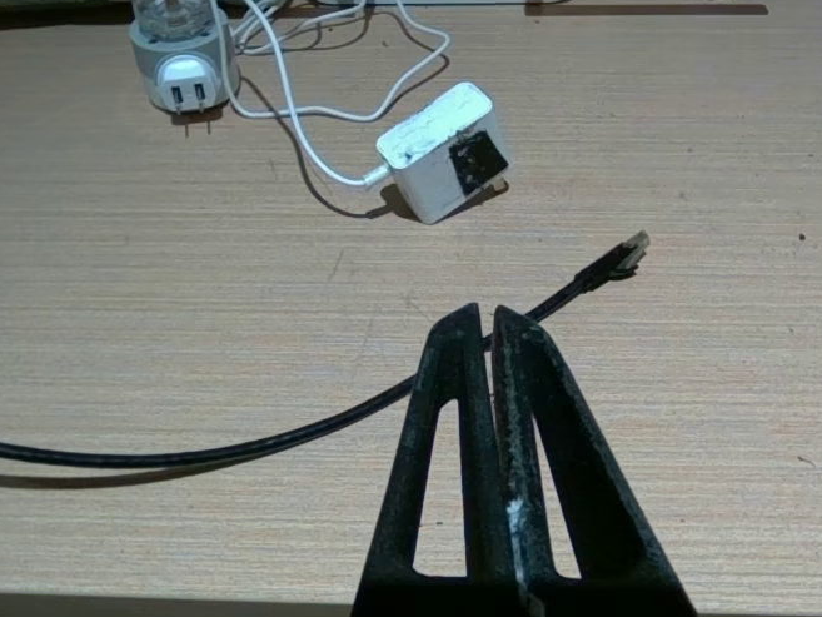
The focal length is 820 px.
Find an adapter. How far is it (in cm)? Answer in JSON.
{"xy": [446, 153], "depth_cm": 40.3}
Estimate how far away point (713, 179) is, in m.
0.444
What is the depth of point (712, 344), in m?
0.368
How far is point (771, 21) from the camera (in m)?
0.556
